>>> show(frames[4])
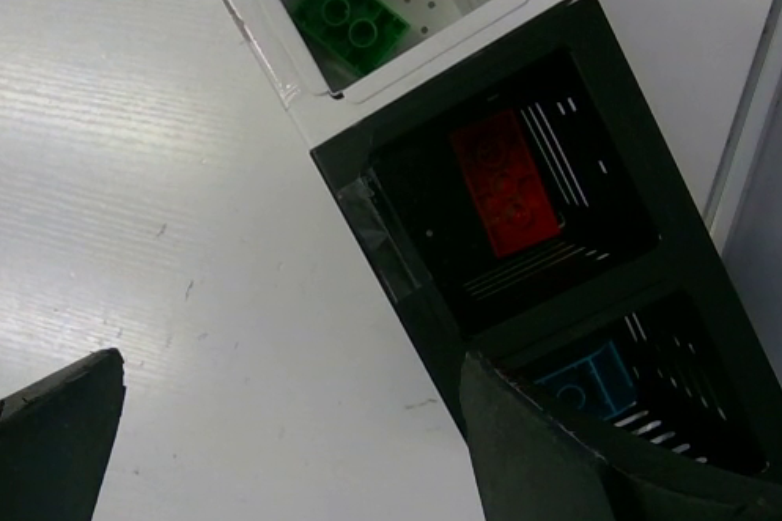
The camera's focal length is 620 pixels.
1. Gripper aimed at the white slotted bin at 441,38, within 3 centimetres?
no
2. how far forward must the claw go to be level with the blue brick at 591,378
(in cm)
7.0
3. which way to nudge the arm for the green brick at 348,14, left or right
right
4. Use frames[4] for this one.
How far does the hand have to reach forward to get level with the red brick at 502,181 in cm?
14.7
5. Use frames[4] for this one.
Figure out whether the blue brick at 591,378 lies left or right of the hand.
right
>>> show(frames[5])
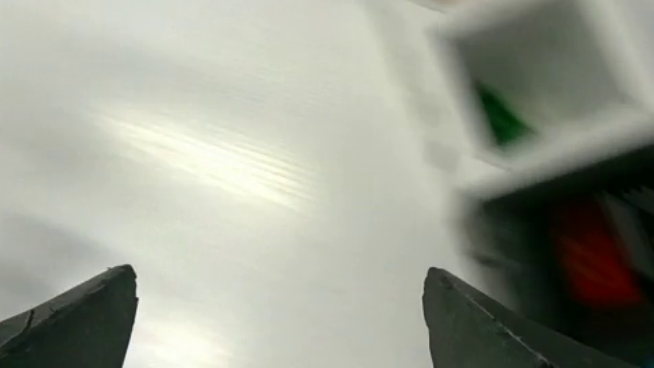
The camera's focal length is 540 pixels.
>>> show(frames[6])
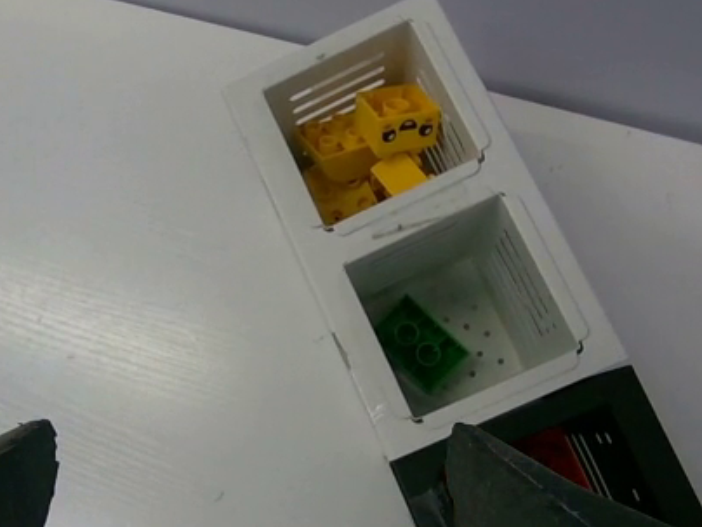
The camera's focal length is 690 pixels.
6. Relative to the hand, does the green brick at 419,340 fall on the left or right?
right
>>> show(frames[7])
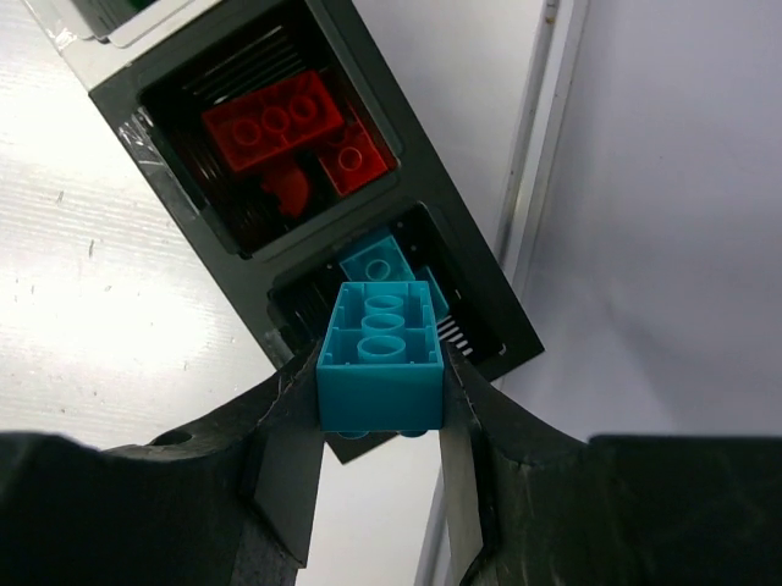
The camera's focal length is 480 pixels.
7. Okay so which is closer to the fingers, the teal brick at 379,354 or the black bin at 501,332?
teal brick
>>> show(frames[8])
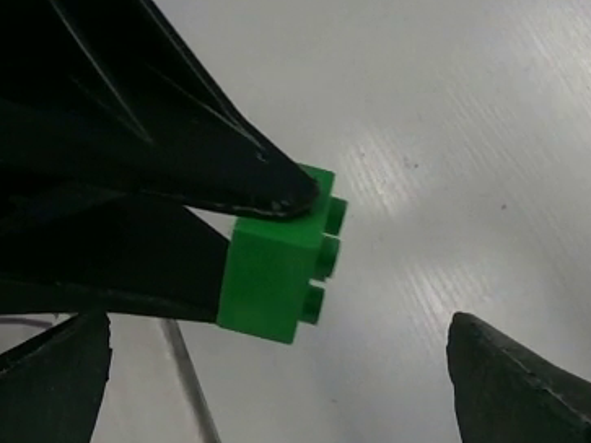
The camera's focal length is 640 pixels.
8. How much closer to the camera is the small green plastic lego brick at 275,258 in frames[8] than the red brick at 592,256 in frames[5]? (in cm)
19.3
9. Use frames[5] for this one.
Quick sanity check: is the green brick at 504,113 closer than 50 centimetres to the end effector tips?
yes
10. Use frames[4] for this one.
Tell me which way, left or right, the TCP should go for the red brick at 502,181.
right
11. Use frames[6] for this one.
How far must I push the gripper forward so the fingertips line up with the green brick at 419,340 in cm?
17.0
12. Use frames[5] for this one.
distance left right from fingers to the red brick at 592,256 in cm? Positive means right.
18.9
